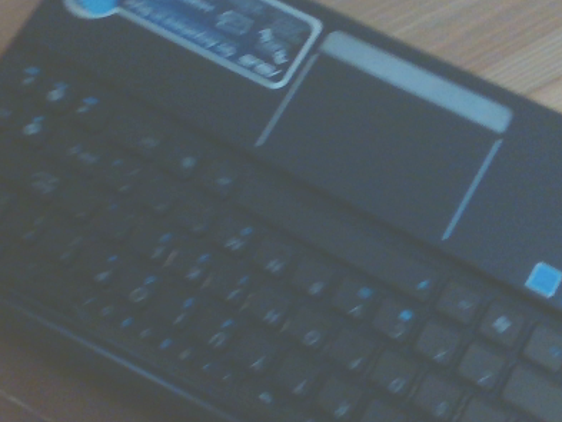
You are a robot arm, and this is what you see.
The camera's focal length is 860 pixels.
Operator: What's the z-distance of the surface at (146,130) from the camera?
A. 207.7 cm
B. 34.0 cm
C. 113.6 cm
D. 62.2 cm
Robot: B. 34.0 cm
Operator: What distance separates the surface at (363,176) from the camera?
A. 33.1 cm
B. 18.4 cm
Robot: A. 33.1 cm
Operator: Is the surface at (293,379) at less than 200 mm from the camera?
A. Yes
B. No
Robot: B. No
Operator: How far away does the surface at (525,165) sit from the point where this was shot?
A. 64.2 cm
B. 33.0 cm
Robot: B. 33.0 cm
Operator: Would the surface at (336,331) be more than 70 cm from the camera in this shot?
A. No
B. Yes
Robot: A. No
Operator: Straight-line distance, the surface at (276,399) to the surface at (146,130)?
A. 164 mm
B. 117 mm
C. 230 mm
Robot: B. 117 mm
